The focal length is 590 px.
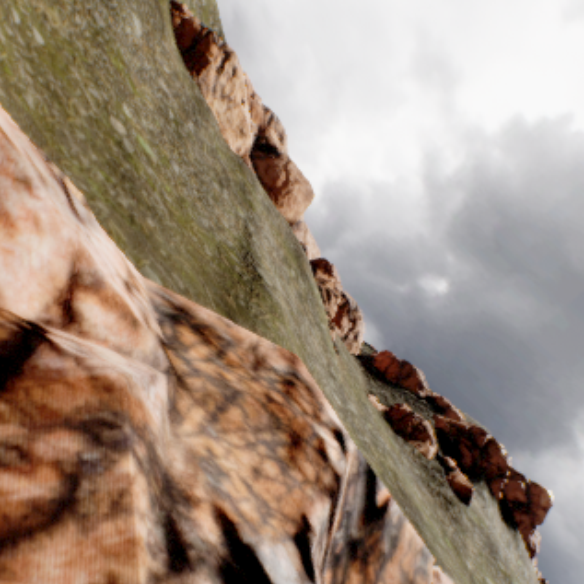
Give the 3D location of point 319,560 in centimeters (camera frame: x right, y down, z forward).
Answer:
(32, 321, 669)

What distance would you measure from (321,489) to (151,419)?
8.51 feet

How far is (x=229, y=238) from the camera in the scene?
4063 cm

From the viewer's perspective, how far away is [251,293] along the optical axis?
35.6m

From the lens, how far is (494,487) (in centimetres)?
6613

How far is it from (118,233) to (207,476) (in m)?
21.2

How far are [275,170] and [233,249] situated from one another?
3035cm

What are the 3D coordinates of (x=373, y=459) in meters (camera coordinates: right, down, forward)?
(5.97, 12.62, 42.90)

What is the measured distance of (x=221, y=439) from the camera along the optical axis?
6140mm

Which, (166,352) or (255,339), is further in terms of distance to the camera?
(255,339)

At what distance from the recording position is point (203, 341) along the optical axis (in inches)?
293

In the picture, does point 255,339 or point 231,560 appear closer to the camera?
point 231,560

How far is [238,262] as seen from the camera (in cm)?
3837

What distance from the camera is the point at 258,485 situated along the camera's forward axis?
6.03m

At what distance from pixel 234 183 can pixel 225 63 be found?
19376mm

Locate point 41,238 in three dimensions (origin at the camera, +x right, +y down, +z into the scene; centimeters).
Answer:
(-212, -42, 496)

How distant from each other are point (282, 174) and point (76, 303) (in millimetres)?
64249

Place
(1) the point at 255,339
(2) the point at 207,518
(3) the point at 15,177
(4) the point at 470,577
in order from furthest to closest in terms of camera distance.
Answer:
1. (4) the point at 470,577
2. (1) the point at 255,339
3. (2) the point at 207,518
4. (3) the point at 15,177

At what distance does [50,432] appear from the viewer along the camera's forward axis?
4084mm

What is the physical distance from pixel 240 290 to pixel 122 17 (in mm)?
23986

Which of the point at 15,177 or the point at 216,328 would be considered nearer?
the point at 15,177

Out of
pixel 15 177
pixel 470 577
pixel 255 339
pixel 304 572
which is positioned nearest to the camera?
pixel 15 177

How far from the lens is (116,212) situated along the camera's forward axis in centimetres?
2667
